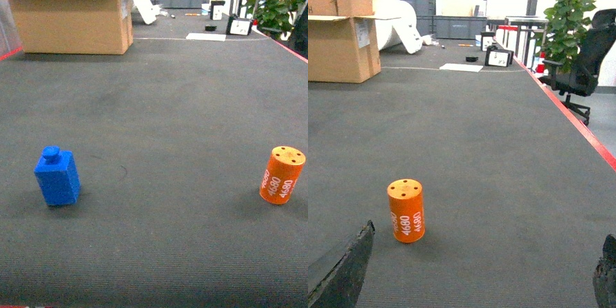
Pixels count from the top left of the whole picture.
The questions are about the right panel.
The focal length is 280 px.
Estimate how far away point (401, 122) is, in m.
0.805
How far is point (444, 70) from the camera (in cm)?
142.4
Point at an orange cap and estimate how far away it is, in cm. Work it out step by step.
Pixel: (406, 210)
Edge pixels: (403, 179), (411, 242)
Size in pixels = sqrt((411 - 403)**2 + (242 - 179)**2) = 64 px
Physical size ~ 9.1 cm
Distance from the camera = focal length * physical size / size in pixels = 280 * 9.1 / 64 = 39.8 cm
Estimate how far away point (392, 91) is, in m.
1.077
